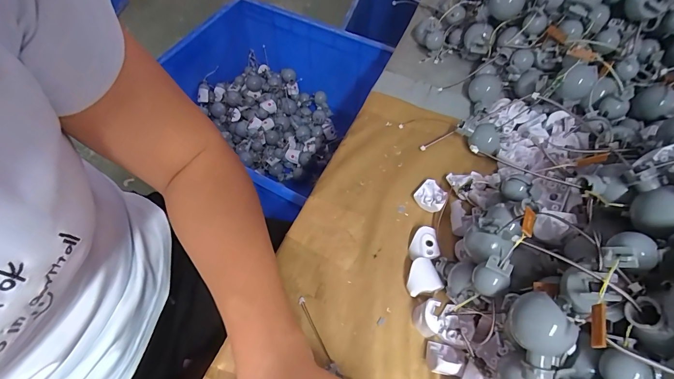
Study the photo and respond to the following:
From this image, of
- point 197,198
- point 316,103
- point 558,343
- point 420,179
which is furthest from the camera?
point 316,103

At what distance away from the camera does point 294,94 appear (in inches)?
36.95

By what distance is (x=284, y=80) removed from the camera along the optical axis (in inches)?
37.28

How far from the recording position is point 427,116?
1.446 ft

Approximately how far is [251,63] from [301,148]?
34.1 cm

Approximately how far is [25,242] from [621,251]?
331 mm

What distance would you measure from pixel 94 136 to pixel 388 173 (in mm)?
273

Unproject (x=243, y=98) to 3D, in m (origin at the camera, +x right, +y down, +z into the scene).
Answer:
(-0.230, -0.224, 0.880)

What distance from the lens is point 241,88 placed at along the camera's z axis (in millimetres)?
908

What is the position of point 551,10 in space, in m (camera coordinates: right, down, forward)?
(0.262, -0.218, 0.433)

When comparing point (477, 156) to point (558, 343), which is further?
point (477, 156)

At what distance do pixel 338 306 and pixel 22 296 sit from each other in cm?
21.8

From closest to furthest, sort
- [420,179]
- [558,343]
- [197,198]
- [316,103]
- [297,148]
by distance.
[558,343] < [197,198] < [420,179] < [297,148] < [316,103]

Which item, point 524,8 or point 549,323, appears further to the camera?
point 524,8

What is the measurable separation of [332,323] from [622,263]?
213 mm

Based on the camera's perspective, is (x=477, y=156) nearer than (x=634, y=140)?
No

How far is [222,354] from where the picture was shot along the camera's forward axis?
0.994ft

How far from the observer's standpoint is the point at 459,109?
1.495ft

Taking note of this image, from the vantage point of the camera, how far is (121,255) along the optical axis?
1.083ft

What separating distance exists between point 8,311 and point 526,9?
1.795 ft

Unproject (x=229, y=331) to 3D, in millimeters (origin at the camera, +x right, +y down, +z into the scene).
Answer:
(-73, 97, 242)

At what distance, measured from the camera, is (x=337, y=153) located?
41.6 centimetres

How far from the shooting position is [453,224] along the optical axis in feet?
1.129
